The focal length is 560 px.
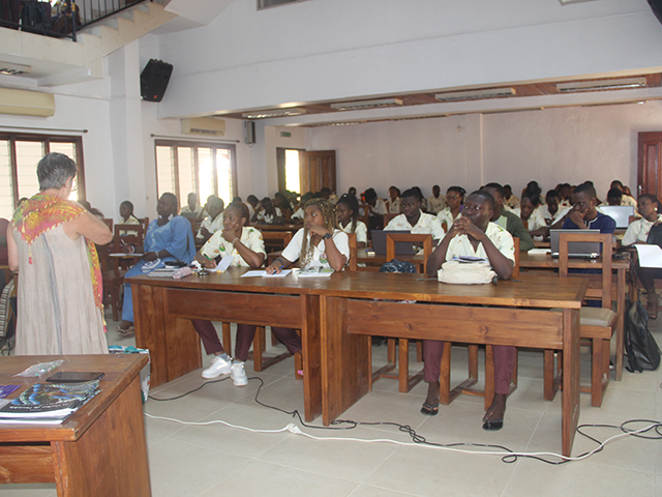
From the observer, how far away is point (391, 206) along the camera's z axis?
12466 millimetres

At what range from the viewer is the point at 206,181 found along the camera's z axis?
11137 mm

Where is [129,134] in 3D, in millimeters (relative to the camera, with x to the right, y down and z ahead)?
(-3233, -1837, 8936)

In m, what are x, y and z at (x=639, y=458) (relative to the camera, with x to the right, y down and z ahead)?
(1.40, 0.95, 2.52)

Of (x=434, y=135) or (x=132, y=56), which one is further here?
(x=434, y=135)

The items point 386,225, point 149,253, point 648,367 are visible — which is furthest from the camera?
point 386,225

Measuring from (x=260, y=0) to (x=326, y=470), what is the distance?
25.8ft

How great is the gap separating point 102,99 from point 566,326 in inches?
332

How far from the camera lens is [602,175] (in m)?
10.8

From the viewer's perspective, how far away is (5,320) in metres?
4.72

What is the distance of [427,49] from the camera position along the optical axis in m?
7.20

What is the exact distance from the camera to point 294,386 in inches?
144

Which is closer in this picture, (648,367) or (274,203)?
(648,367)

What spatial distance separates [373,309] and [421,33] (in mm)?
5307

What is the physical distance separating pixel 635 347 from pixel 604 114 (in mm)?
8412

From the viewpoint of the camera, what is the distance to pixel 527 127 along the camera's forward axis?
11.4 m

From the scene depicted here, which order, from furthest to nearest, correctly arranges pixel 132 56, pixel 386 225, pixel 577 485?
pixel 132 56 → pixel 386 225 → pixel 577 485

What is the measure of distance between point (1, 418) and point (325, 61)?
7279 millimetres

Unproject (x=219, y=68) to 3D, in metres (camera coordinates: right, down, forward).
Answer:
(-1.81, -2.92, 9.06)

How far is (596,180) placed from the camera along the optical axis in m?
10.9

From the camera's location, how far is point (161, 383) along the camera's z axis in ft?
12.4

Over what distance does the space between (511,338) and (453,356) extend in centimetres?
162

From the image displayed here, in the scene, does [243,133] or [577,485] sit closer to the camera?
[577,485]
